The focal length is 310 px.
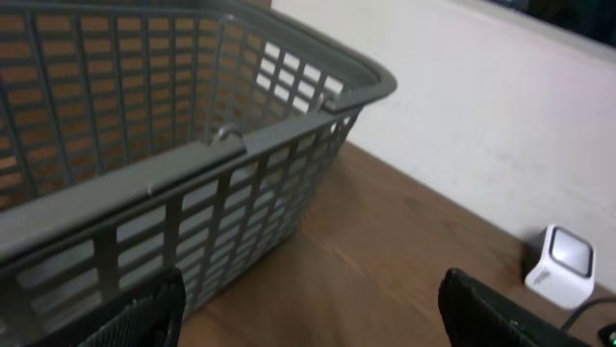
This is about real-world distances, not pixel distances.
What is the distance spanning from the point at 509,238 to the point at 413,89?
37.6 cm

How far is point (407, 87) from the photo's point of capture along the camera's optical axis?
676 millimetres

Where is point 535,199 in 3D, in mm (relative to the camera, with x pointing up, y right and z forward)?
(-50, 455, 623)

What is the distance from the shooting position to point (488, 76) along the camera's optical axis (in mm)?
593

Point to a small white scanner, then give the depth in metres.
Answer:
(568, 265), 0.526 metres

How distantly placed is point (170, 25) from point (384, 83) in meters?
0.28

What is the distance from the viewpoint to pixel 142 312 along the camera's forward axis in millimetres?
75

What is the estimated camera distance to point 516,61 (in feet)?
1.85

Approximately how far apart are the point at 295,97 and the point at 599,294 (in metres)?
0.68

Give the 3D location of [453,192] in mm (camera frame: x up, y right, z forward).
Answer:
(-41, 326, 705)

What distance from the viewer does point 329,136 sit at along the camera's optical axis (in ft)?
0.97

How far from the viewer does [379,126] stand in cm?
74.1

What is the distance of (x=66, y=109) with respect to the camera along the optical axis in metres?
0.34

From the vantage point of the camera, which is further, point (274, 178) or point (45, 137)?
point (45, 137)

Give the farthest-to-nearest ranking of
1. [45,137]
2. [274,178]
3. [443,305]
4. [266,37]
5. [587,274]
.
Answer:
[587,274]
[266,37]
[45,137]
[274,178]
[443,305]

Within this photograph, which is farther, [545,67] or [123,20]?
[545,67]

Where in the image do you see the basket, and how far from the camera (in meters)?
[193, 145], 0.144 meters

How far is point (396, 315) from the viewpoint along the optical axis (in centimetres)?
43.2

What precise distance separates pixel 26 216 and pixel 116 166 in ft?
1.26
